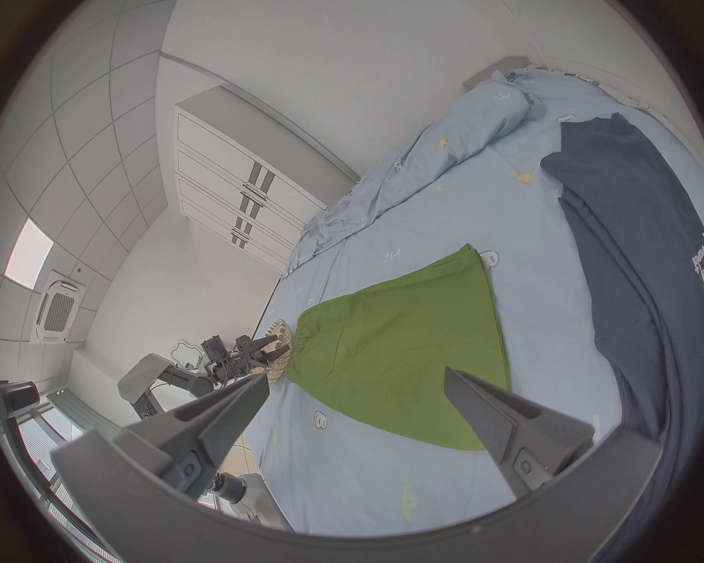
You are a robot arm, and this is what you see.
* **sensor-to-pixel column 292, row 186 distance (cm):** 129.7
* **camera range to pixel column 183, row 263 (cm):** 253.7
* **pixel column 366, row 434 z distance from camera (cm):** 25.5
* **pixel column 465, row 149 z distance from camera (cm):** 38.7
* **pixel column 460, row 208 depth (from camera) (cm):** 35.1
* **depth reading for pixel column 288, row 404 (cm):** 46.9
